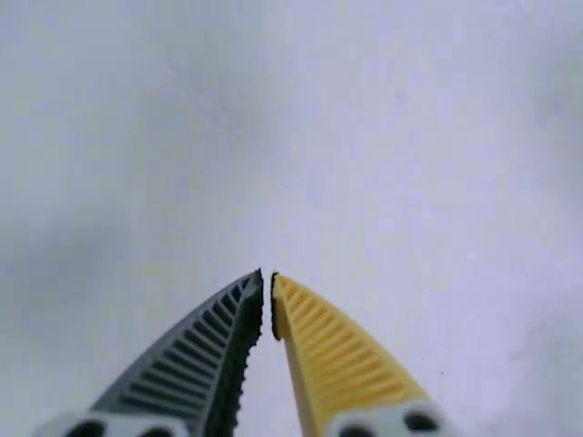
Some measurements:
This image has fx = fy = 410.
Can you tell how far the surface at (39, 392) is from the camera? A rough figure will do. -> 21 centimeters.
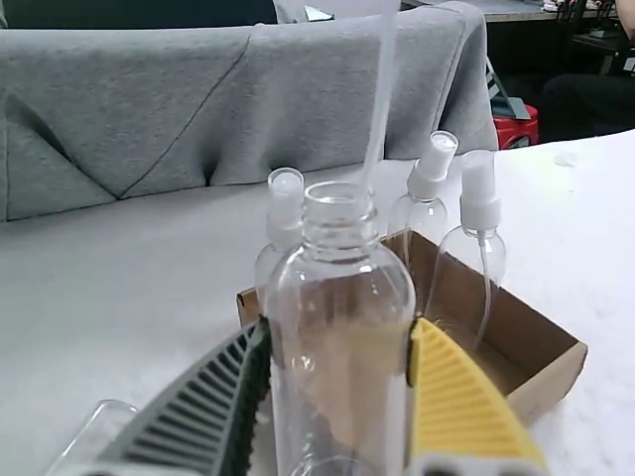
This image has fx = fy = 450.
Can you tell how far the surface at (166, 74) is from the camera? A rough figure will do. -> 32 centimeters.
